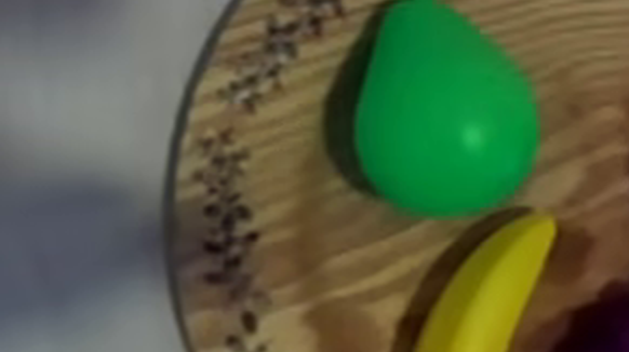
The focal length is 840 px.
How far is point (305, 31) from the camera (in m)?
0.33
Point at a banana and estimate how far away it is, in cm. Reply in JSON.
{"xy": [478, 322], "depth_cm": 33.3}
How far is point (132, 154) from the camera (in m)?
0.33
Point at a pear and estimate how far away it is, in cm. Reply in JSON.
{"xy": [444, 119], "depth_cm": 30.0}
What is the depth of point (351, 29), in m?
0.34
